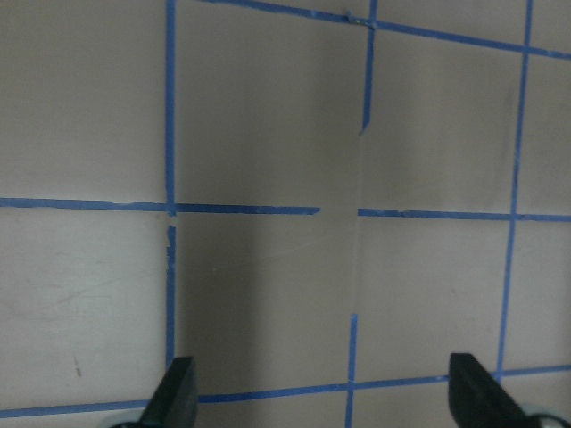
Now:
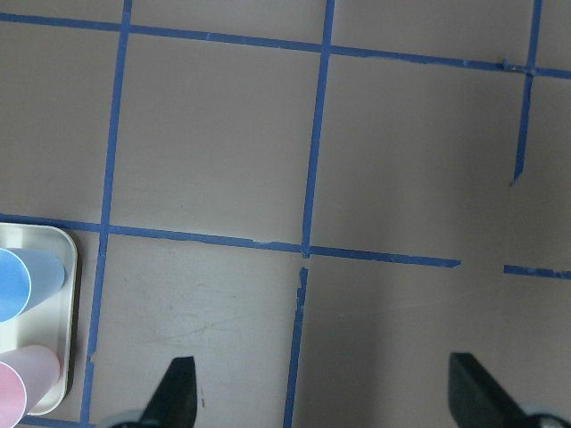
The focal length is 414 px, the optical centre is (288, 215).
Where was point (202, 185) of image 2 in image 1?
[48, 148]
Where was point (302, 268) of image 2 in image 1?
[170, 227]
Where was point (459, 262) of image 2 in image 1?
[318, 209]
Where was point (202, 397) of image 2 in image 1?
[76, 366]
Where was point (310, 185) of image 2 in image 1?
[170, 142]
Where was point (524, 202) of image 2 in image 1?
[372, 150]
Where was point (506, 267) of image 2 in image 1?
[359, 210]
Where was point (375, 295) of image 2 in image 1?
[244, 246]
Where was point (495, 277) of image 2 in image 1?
[351, 219]
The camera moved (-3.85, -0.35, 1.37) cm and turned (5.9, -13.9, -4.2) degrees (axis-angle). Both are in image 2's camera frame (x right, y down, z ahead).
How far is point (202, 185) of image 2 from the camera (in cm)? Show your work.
In image 1: (48, 148)
Lens distortion: small
Corrected for the turn = (48, 148) rotated by (-5.9, 13.9, 4.2) degrees = (173, 184)
Shift in x = 173 - 202 = -29 px
Pixels from centre = 173 - 288 = -115 px
Depth = (focal length · move right - pixels from centre · move ahead) / shift = (414 · (-3.85) - (-115) · 1.37) / (-29) = (-1593.9 - (-157.55)) / (-29) = -1436.35 / (-29) = 49.5 cm
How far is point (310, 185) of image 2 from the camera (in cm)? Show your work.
In image 1: (170, 142)
Lens distortion: small
Corrected for the turn = (170, 142) rotated by (-5.9, 13.9, 4.2) degrees = (278, 183)
Shift in x = 278 - 310 = -32 px
Pixels from centre = 278 - 288 = -10 px
Depth = (focal length · move right - pixels from centre · move ahead) / shift = (414 · (-3.85) - (-10) · 1.37) / (-32) = (-1593.9 - (-13.7)) / (-32) = -1580.2 / (-32) = 49.4 cm
